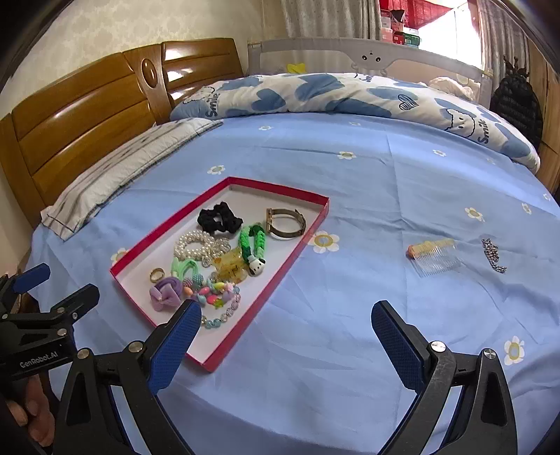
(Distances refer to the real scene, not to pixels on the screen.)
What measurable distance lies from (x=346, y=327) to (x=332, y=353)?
3.2cm

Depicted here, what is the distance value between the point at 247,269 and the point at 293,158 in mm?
333

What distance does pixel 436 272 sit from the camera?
0.234 metres

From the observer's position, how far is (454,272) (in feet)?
0.746

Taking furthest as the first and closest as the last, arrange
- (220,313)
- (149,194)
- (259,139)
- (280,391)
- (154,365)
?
(259,139) > (149,194) > (220,313) > (280,391) > (154,365)

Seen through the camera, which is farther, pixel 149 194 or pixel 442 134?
pixel 442 134

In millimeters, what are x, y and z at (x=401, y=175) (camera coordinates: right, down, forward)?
(255, -142, 408)

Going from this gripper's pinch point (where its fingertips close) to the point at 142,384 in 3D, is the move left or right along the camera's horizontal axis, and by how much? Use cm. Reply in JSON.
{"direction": "left", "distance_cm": 4.6}

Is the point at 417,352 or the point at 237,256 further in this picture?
the point at 237,256

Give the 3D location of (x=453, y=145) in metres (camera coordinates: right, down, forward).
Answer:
(0.638, -0.358, 0.566)

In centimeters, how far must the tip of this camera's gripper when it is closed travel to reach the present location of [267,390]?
10.1

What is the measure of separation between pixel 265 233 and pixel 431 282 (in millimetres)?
240

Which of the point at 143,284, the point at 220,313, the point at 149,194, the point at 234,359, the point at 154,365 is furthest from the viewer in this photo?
the point at 149,194

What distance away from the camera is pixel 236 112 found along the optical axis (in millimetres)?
837

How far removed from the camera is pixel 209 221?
319mm

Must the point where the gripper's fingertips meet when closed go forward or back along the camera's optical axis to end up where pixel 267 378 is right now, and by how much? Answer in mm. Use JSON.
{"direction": "forward", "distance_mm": 36}

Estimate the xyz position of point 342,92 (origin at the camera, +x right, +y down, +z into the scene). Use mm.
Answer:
(241, -617, 721)

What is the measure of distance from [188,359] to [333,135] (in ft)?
2.136

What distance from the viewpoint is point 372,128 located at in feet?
2.097

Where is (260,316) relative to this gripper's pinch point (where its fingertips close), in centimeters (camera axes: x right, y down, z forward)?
(-2.6, 4.4, 8.7)

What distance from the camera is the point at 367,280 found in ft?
0.789

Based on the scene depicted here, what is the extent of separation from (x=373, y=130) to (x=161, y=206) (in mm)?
682

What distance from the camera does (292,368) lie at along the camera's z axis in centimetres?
17.3

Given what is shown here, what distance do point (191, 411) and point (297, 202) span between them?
1.081 feet

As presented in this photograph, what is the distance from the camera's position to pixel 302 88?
758mm

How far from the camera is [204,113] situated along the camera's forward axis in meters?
0.834
